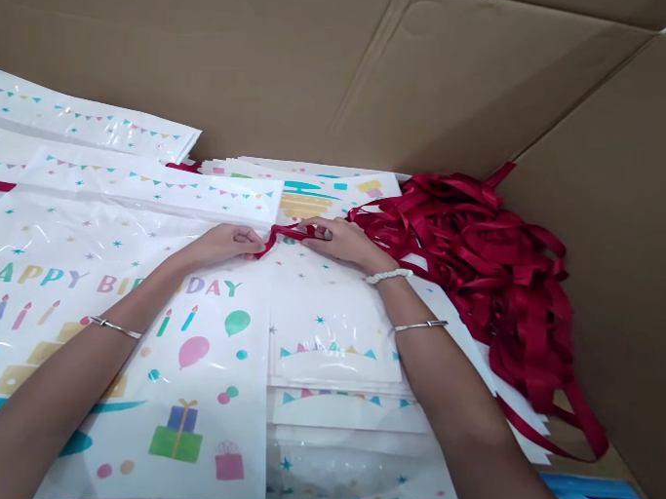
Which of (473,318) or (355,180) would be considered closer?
(473,318)

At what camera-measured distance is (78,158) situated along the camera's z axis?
0.38m

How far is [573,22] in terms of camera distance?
438 millimetres

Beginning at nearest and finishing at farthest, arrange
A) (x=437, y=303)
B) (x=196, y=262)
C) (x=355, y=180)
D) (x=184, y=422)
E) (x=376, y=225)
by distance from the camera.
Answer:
(x=184, y=422) → (x=196, y=262) → (x=437, y=303) → (x=376, y=225) → (x=355, y=180)

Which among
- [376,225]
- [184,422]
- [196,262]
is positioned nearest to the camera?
[184,422]

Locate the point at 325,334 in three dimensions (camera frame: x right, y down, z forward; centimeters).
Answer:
(-1.3, 12.7, 37.1)

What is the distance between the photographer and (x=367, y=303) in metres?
0.43

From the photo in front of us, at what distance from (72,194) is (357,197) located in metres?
0.50

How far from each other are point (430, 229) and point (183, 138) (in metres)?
0.48

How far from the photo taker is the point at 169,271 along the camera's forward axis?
0.33 meters

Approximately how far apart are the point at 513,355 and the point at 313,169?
51.6 cm

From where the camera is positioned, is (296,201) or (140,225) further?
(296,201)

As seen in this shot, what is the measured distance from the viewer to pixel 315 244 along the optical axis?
0.48 meters

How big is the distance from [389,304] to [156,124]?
523 mm

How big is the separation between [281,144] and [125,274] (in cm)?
43.6

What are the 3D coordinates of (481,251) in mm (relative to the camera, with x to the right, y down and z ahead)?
(237, -1, 588)

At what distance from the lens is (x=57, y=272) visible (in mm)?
321

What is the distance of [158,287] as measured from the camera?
1.053 ft

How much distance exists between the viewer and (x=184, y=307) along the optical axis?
334 millimetres

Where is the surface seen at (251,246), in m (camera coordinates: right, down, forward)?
(-0.111, -0.006, 0.405)

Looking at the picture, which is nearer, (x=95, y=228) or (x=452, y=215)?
(x=95, y=228)

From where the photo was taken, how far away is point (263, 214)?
0.46m

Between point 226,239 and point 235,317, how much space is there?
0.429 ft
